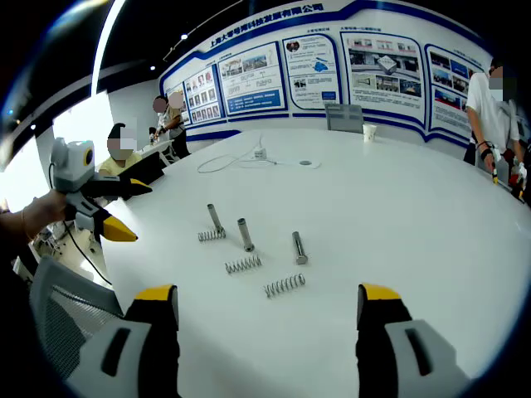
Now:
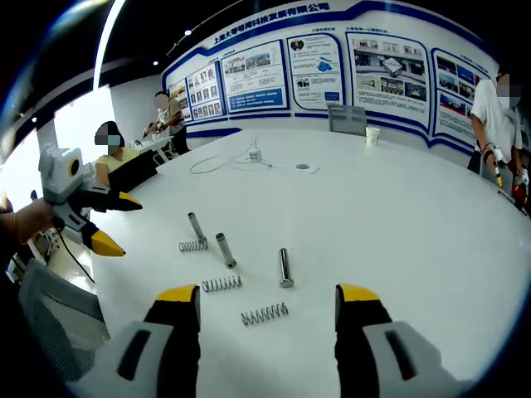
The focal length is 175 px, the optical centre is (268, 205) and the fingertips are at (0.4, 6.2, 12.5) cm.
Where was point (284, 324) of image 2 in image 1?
[302, 293]
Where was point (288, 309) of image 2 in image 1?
[305, 280]
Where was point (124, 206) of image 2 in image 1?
[137, 191]
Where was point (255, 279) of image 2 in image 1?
[273, 259]
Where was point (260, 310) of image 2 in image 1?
[280, 282]
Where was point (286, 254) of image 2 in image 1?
[299, 236]
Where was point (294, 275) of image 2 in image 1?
[308, 253]
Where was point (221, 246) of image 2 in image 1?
[241, 231]
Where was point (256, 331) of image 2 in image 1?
[277, 300]
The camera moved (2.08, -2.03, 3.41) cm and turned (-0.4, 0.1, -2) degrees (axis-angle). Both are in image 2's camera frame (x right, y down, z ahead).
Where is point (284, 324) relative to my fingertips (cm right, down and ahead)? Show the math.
In image 1: (302, 293)
Lens distortion: too large to triangulate
Depth by eye ≈ 15.9 cm
Right of the camera ≈ 1.8 cm
Down from the camera ≈ 13.2 cm
Offset = (right, down, depth) - fingertips = (1.8, 13.2, 15.9) - (0.4, 6.2, 12.5) = (1.4, 7.0, 3.4) cm
Between the fingers? no
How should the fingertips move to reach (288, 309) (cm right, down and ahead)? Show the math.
In image 1: (305, 280)
Lens distortion: too large to triangulate
Depth by eye ≈ 17.4 cm
Right of the camera ≈ 2.3 cm
Down from the camera ≈ 12.0 cm
Offset = (right, down, depth) - fingertips = (2.3, 12.0, 17.4) - (0.4, 6.2, 12.5) = (1.9, 5.8, 4.9) cm
Between the fingers? no
